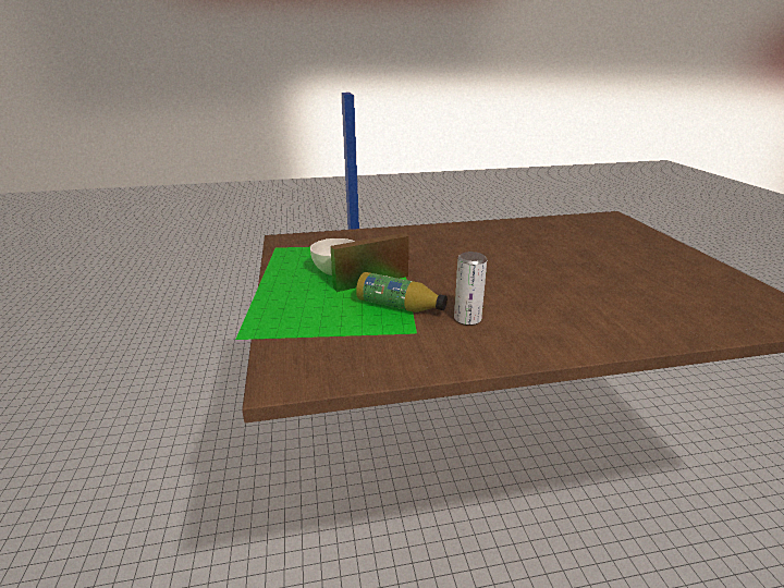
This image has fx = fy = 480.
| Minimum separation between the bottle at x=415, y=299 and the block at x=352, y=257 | 3.7 cm |
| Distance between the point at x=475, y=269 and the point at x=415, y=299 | 13.6 cm |
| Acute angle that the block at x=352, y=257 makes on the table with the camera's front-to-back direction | 64° |
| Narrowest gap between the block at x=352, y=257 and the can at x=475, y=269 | 20.0 cm |
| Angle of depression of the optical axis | 27° |
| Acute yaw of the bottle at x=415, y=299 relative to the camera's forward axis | 65° |
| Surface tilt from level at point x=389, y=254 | 90° |
